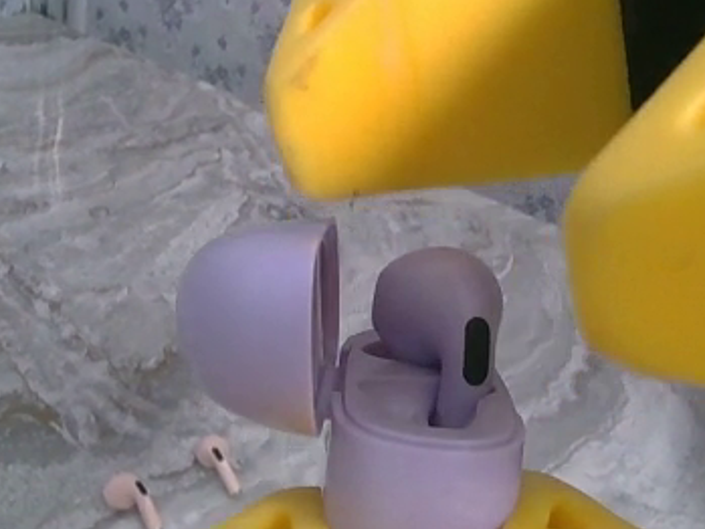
How far is the purple charging case at pixel (419, 461) from me, looking through this camera? (Unit: centimetres) Roughly is fine. Format: JSON

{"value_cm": 7}

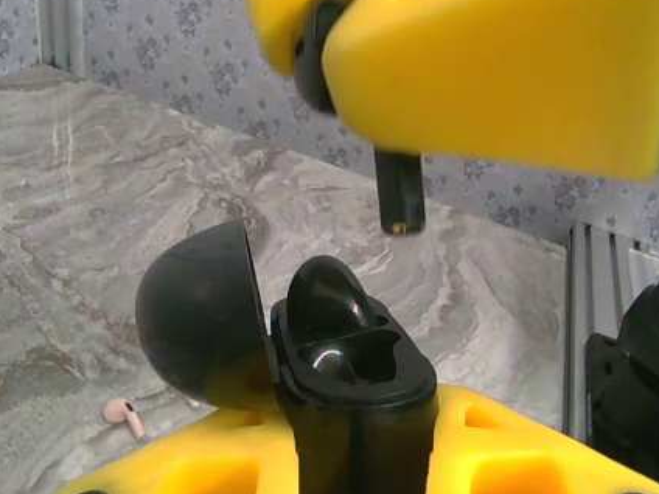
How far is the black stemmed earbud at pixel (398, 190) from me, looking through this camera? (Unit: centimetres) Roughly is fine. Format: JSON

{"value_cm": 8}

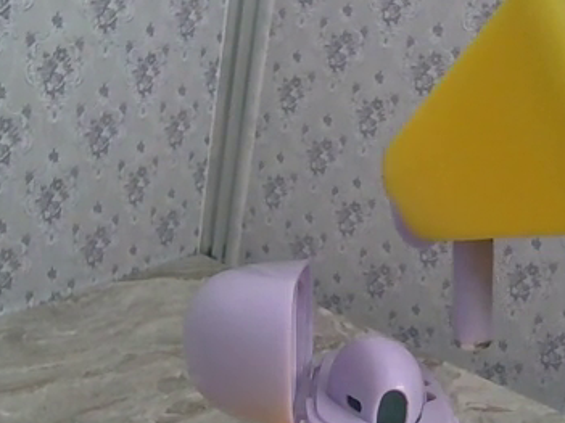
How far is the spot at (20, 168) from me, looking through this camera? (Unit: centimetres) Roughly is fine. Format: JSON

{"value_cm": 65}

